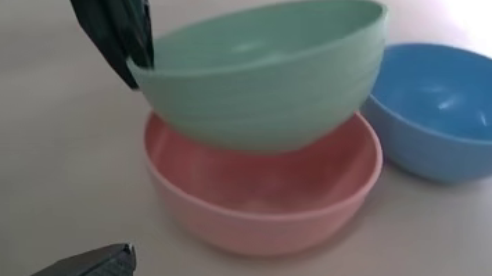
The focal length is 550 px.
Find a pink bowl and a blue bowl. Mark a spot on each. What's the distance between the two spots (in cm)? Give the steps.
Pink bowl: pixel (255, 194), depth ≈ 32.4 cm
Blue bowl: pixel (459, 111), depth ≈ 39.9 cm
Offset across the image ≈ 15.9 cm
Depth offset = 39.9 - 32.4 = 7.5 cm
Distance = √(offset across the image² + depth offset²) = √(15.9² + 7.5²) = 17.6 cm
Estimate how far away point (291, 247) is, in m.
0.279
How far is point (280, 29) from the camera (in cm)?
33.4
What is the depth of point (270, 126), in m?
0.256
